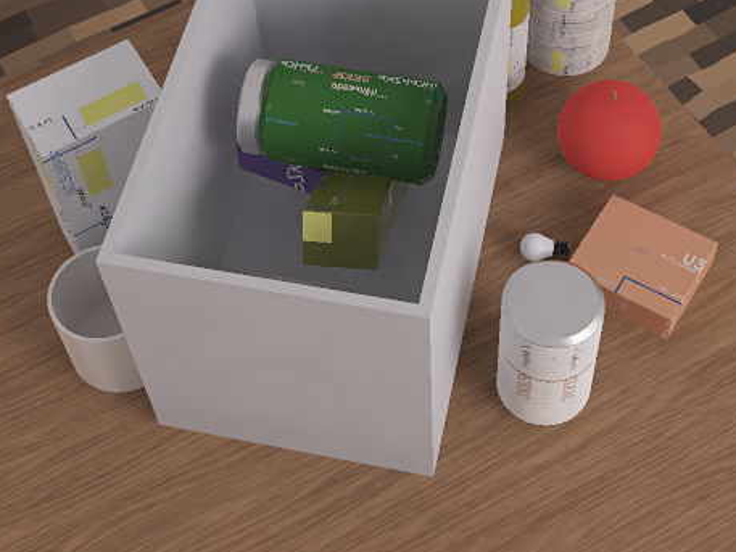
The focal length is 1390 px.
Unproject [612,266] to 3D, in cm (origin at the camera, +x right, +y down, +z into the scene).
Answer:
(17.8, -0.7, 102.1)

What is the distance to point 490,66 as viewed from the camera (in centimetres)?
90.7

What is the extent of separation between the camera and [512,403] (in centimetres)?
97.6

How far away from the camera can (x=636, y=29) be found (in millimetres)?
1990

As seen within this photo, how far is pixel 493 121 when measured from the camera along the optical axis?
3.280 feet

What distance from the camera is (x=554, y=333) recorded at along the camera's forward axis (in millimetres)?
888

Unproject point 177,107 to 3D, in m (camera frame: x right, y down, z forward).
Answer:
(-0.123, -0.110, 0.896)

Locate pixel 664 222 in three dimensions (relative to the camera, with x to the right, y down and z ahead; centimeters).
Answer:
(21.9, -4.0, 103.9)

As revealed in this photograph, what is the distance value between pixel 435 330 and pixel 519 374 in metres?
0.127

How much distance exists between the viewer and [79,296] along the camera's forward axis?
3.360ft

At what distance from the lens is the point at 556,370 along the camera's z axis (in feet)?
2.999

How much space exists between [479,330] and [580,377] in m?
0.116

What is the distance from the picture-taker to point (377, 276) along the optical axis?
1056 millimetres

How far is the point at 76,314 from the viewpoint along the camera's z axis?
1.032 meters
